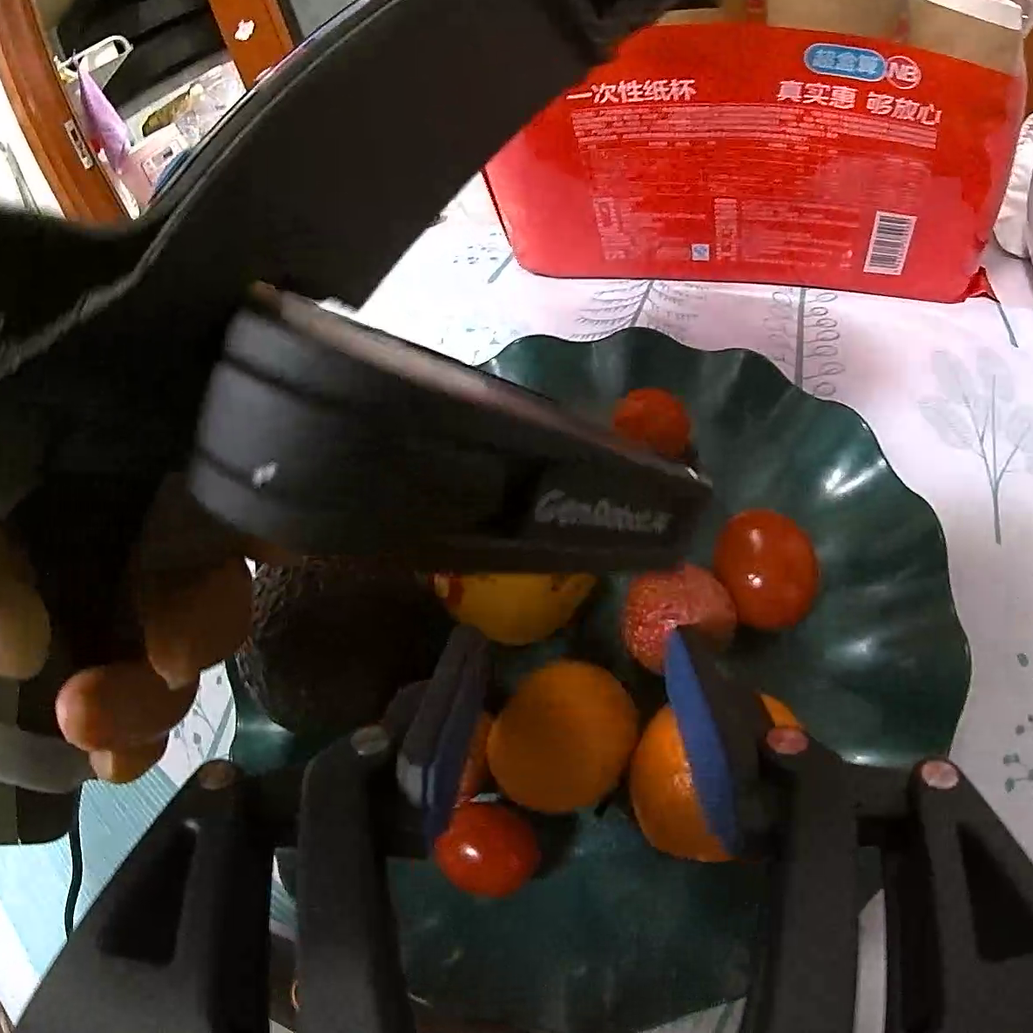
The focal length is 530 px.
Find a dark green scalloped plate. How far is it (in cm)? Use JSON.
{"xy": [879, 511], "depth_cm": 15.2}
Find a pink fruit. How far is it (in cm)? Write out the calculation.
Location: (674, 611)
Edges: (621, 639), (722, 584)
Apparent span = √((722 − 621)² + (639 − 584)²) = 115 px
Real span ≈ 3.1 cm
Distance from the camera = focal length × real span ÷ apparent span = 530 × 3.1 ÷ 115 = 14.3 cm
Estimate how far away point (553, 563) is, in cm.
6.8
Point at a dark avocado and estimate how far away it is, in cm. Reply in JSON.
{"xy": [330, 651], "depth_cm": 12.1}
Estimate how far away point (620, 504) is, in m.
0.071
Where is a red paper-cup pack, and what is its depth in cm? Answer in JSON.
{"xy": [766, 180], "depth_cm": 20.1}
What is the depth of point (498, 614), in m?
0.136
